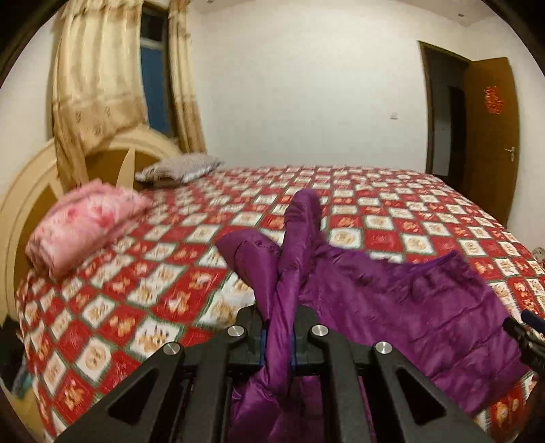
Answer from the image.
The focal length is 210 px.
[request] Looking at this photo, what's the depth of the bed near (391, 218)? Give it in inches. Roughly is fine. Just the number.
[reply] 22
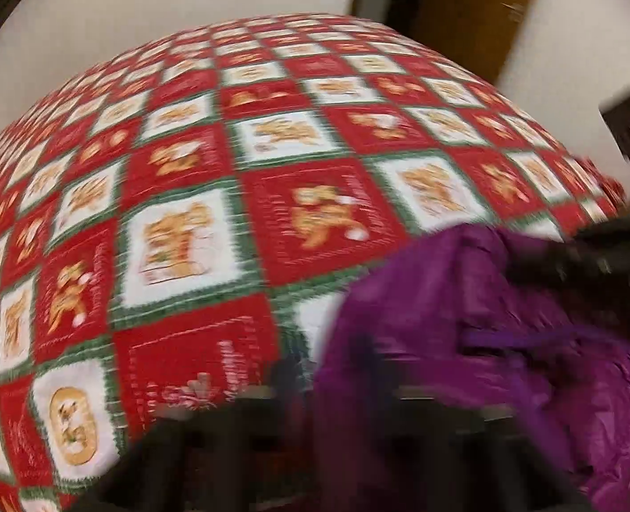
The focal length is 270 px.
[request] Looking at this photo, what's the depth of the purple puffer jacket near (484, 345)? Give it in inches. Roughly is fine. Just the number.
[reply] 5
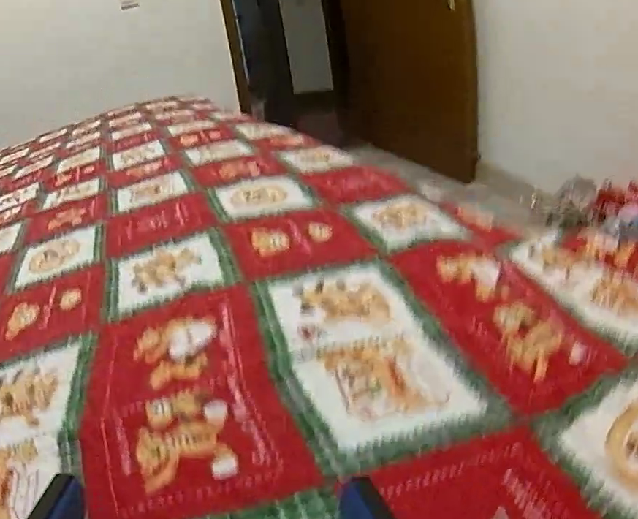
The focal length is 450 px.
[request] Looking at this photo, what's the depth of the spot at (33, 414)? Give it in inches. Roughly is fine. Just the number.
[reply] 7
